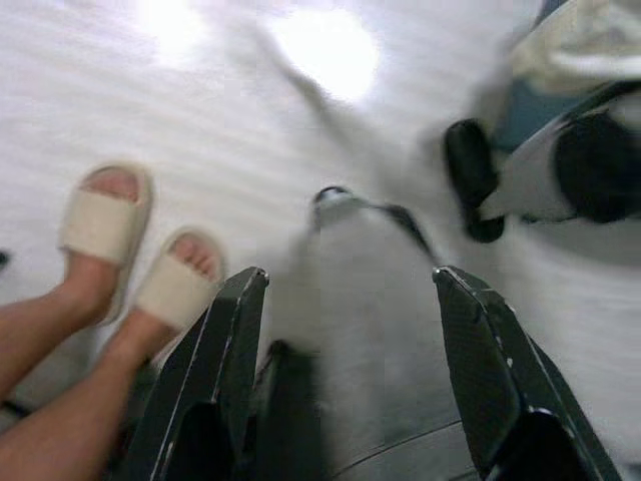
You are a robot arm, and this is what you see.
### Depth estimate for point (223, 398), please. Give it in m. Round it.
0.07m

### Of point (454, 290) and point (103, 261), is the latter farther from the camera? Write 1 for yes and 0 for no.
1

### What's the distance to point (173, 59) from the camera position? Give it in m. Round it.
0.57m

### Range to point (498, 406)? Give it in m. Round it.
0.07m

